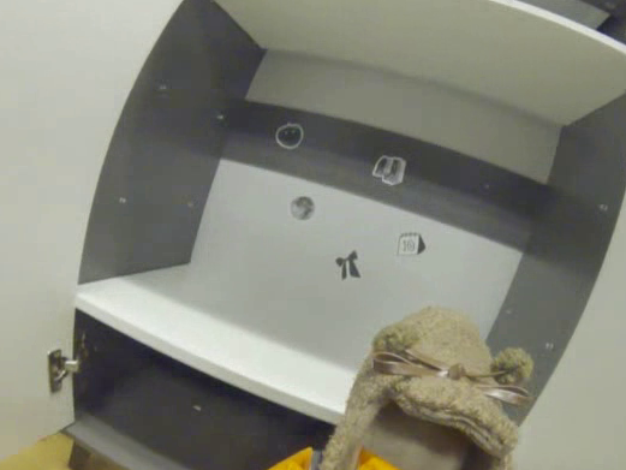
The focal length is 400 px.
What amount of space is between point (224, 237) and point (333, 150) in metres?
0.233

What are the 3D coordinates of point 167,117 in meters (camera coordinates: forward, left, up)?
(0.433, 0.177, 0.171)

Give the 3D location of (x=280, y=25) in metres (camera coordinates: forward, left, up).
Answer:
(0.469, 0.048, 0.341)

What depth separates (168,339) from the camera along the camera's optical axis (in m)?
0.327

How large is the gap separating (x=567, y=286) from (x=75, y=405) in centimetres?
58.9

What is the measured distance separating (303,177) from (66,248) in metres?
0.358

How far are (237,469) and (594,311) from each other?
441 millimetres

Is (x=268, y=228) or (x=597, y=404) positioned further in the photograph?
(x=268, y=228)

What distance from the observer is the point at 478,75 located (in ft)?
1.438

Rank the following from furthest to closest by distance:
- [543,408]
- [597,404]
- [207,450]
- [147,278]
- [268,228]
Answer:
1. [268,228]
2. [147,278]
3. [207,450]
4. [543,408]
5. [597,404]

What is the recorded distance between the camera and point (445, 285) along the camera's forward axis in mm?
527

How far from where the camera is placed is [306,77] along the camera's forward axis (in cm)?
57.8

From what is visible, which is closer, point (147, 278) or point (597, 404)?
point (597, 404)

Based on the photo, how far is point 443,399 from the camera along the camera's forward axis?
12.6 centimetres

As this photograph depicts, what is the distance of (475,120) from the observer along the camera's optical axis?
0.514 m

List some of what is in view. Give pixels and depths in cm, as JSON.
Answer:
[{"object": "brown fuzzy slipper", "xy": [440, 405], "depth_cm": 12.5}]

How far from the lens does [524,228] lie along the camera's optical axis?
494 mm

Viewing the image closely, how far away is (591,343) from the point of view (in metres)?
0.228
